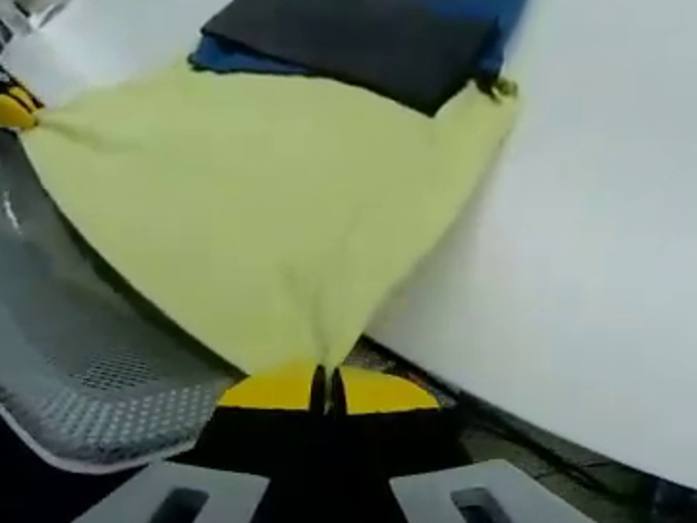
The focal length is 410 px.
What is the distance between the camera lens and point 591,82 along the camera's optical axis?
0.22m

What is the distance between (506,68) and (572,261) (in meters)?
0.15

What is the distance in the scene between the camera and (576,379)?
0.18 metres

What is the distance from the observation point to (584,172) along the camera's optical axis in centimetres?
20.9

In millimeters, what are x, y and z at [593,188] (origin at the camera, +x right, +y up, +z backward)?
(142, 36, -204)

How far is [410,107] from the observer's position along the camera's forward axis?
24.8 centimetres

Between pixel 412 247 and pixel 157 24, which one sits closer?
pixel 412 247

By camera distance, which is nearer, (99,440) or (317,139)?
(99,440)

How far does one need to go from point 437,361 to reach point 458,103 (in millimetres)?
160

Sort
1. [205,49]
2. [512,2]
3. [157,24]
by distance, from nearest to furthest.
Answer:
1. [512,2]
2. [205,49]
3. [157,24]

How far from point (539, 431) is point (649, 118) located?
200mm

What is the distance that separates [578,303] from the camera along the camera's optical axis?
0.19 m

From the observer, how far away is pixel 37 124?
0.922 ft

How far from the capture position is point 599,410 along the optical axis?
166 mm

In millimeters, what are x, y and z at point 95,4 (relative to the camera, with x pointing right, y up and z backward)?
(-596, 574, -678)

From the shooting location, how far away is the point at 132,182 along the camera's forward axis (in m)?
0.23

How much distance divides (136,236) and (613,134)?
28.7 cm

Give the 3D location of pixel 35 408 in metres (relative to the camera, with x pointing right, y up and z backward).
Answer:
(-0.097, -0.052, -0.096)

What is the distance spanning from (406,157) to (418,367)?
0.383 ft

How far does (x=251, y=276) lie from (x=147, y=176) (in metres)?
0.11

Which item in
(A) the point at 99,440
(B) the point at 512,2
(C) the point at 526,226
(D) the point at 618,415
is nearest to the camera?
(A) the point at 99,440

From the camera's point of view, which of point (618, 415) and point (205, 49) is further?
point (205, 49)

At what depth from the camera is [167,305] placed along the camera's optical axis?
17.0 cm
